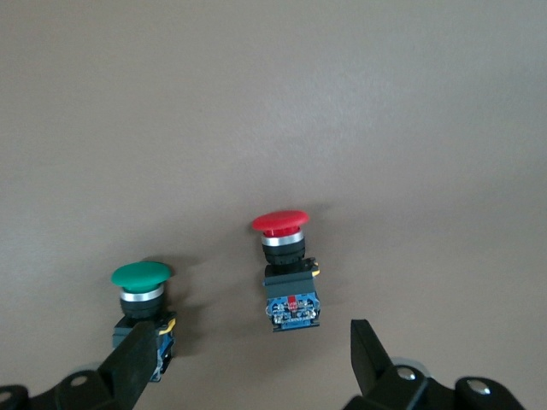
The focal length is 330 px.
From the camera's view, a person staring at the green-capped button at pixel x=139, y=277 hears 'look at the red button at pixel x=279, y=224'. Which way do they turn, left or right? Right.
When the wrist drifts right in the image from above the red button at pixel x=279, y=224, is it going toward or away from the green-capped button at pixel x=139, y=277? Away from.
